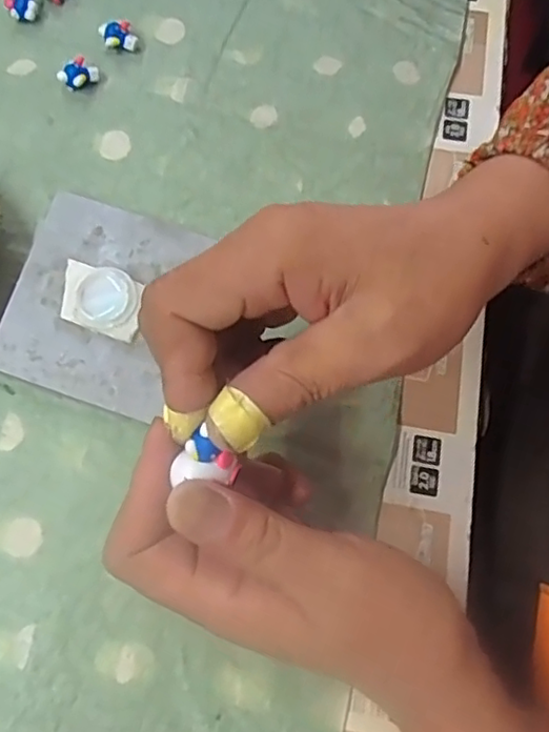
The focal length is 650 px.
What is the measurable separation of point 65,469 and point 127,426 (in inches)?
1.37

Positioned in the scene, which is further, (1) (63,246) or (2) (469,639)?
(1) (63,246)

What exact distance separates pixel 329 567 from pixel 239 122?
0.801 feet

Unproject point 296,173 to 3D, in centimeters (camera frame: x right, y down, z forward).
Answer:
(1.1, -10.3, 34.6)

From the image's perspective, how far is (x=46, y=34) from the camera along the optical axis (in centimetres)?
36.2

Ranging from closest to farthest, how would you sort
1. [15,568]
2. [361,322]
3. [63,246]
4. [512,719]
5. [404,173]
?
1. [361,322]
2. [512,719]
3. [15,568]
4. [63,246]
5. [404,173]

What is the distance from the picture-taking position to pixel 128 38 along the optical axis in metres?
0.355

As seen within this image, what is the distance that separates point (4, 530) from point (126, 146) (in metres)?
0.205

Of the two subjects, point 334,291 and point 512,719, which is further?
point 512,719

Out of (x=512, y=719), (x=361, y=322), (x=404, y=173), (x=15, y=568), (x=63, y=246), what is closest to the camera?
(x=361, y=322)

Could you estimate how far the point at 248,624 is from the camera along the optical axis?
0.223 meters

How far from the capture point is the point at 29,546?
0.288 metres

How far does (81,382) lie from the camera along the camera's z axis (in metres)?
0.300

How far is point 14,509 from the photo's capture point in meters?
0.292

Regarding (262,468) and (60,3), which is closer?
(262,468)

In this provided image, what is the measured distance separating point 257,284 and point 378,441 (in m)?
0.134

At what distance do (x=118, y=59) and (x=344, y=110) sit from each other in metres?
0.130

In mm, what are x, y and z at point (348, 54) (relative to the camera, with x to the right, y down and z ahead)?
(42, -177, 369)

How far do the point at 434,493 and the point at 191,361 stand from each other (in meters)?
0.151

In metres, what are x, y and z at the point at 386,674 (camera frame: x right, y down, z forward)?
(0.037, 0.103, 0.222)

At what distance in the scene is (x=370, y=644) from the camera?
0.719 ft

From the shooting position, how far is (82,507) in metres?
0.295

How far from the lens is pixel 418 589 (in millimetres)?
233
